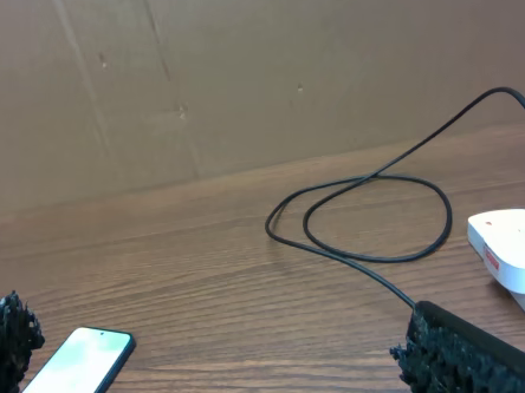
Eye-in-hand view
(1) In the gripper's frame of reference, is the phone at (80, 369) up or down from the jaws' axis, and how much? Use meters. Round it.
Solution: Down by 0.22 m.
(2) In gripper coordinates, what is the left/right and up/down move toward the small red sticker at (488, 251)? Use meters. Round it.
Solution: Right by 0.20 m and down by 0.10 m.
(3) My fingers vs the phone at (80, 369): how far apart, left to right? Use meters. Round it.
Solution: Left by 0.13 m.
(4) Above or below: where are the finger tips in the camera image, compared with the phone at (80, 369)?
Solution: Above.
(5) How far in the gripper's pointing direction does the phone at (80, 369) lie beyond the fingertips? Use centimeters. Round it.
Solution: 16 cm.
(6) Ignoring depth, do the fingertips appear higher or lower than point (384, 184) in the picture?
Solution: Lower.
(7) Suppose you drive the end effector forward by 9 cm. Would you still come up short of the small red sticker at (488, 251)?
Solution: Yep.
